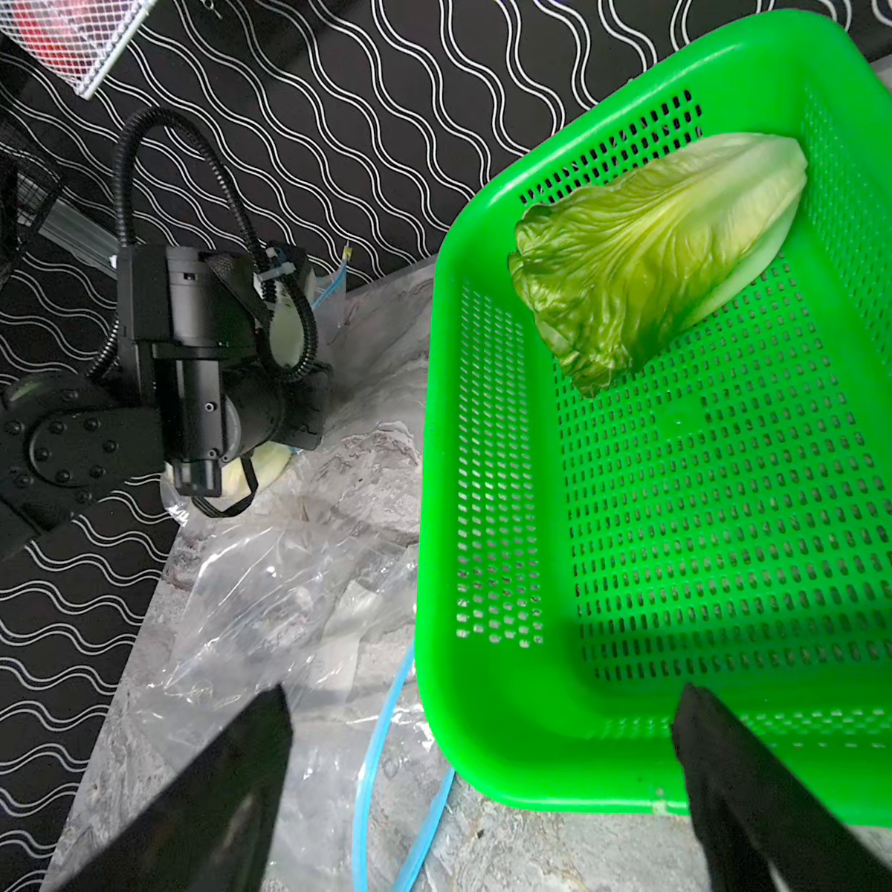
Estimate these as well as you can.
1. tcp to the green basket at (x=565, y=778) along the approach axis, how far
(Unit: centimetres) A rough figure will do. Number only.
5
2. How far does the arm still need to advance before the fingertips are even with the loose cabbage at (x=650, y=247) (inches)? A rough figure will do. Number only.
9
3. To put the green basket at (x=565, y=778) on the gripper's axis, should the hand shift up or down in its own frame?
down
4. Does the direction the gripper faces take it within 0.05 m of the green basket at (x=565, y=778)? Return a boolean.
False
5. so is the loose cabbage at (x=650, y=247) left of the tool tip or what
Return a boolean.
False
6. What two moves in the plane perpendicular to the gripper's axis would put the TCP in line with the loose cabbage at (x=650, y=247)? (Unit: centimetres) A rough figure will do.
right 9 and up 5
